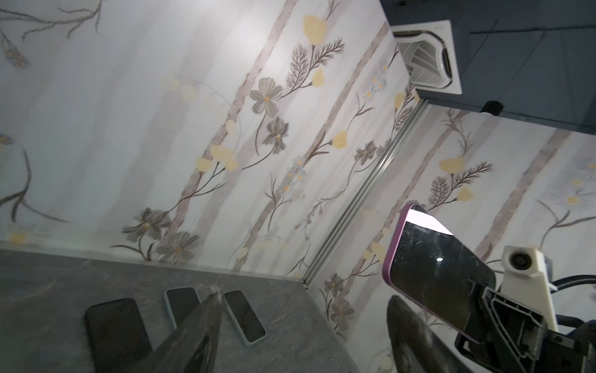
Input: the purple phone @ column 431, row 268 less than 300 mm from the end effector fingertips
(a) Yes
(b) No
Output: a
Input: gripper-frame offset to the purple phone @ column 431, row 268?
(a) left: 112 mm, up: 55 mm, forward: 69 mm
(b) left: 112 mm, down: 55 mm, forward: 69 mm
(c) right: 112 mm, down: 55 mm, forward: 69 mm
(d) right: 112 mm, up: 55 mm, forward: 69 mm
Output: c
